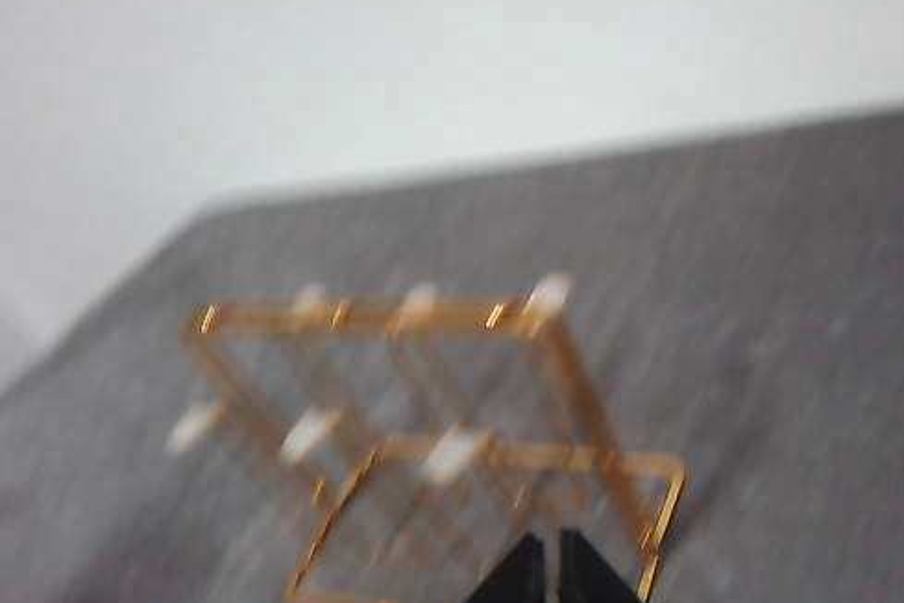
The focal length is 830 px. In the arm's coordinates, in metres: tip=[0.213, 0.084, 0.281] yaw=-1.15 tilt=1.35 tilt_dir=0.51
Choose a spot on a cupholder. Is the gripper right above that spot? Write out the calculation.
Cupholder: at (440, 455)
Where the gripper would land: below the image
Error right in the image ~ -0.079 m
Error up in the image ~ 0.149 m
Image right, in the arm's axes = (cos(yaw), sin(yaw)) = (cos(-1.15), sin(-1.15)) = (0.408, -0.913)
Image up, in the arm's axes = (-sin(yaw), cos(yaw)) = (0.913, 0.408)
Move = error right * image right + error up * image up = -0.079 * (0.408, -0.913) + 0.149 * (0.913, 0.408) = (0.104, 0.133) m
New position = tip + move = (0.213, 0.084) + (0.104, 0.133) = (0.317, 0.217) m
Length of the move = sqrt(0.104**2 + 0.133**2) = 0.169 m
Lined up (within 0.02 m)? 0.169 >= 0.02, so no
